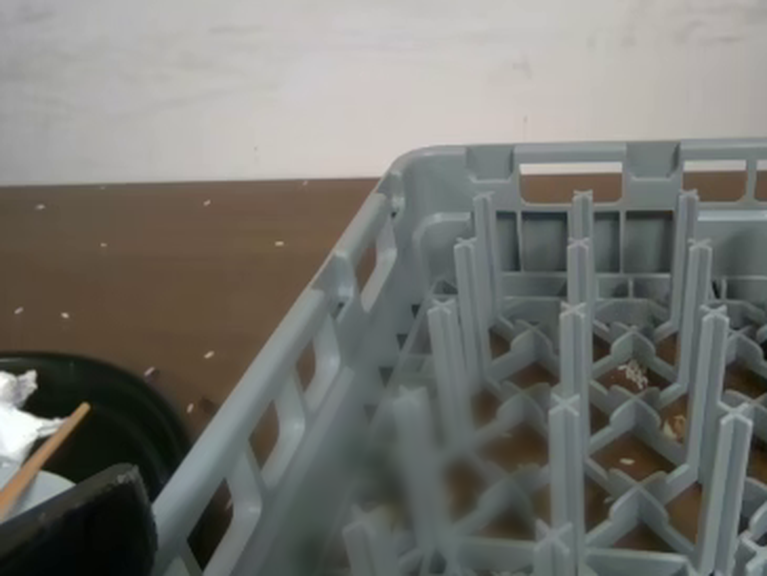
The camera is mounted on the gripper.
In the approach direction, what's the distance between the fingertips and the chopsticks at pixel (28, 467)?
17.1cm

